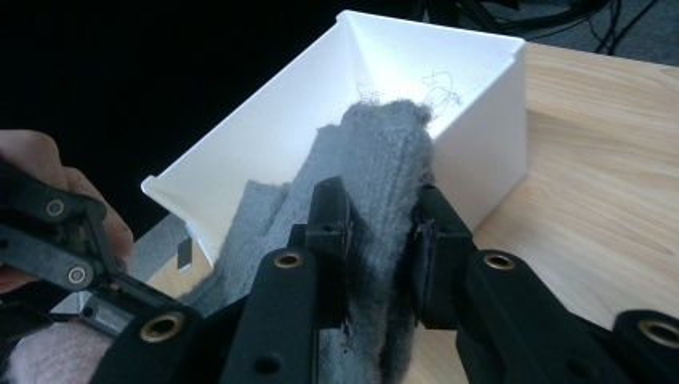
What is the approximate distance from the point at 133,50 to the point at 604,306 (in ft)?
2.418

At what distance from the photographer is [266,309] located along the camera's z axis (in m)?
0.057

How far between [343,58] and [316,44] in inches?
1.60

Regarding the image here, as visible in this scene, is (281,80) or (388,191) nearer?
(388,191)

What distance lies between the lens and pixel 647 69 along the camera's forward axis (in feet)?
1.154

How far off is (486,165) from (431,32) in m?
0.122

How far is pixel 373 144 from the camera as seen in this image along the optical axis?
0.313 feet

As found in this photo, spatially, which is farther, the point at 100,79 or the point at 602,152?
the point at 100,79

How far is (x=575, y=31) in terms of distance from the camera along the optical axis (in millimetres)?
1236

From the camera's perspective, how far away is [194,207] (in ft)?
1.232

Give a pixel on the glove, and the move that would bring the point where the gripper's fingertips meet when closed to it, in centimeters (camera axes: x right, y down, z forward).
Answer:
[377,160], offset (0.1, -1.5, -1.9)

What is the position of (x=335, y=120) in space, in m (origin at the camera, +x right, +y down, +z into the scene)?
(-0.004, -0.088, 0.434)

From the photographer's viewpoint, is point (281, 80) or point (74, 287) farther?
point (281, 80)

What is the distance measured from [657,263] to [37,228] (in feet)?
1.198

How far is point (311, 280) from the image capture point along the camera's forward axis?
6.4cm

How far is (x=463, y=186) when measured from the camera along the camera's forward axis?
0.276 meters

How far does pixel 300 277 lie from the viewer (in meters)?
0.065

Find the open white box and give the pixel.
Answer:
(417, 55)

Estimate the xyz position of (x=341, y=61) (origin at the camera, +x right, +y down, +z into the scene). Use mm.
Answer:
(3, -150, 401)
